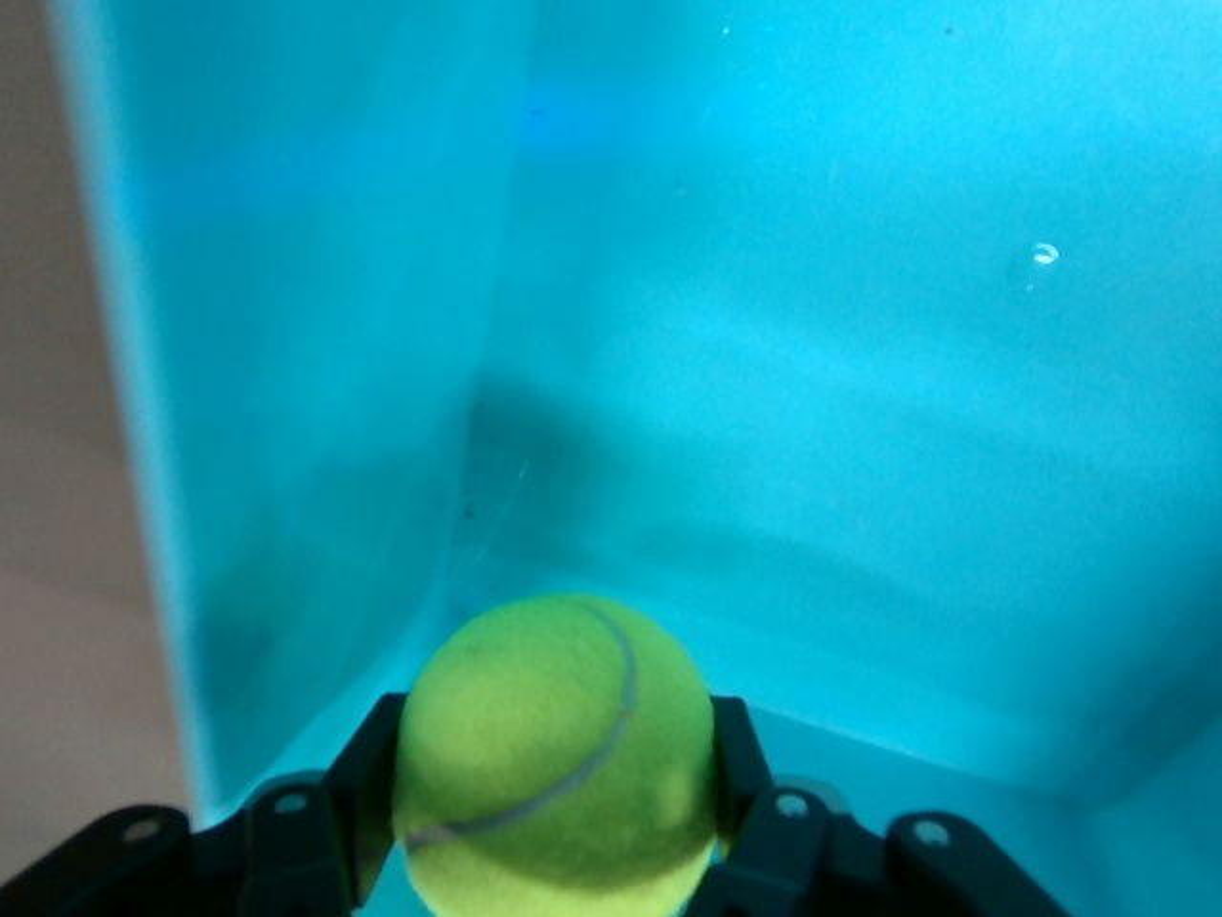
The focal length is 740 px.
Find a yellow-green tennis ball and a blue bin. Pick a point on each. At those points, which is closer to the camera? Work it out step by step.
Yellow-green tennis ball: at (558, 772), depth ~ 12.2 cm
Blue bin: at (787, 325), depth ~ 16.7 cm
Compare the depths: 12.2 < 16.7
Closer to the camera: yellow-green tennis ball
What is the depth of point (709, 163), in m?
0.151
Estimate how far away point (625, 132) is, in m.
0.151
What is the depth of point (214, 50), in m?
0.072
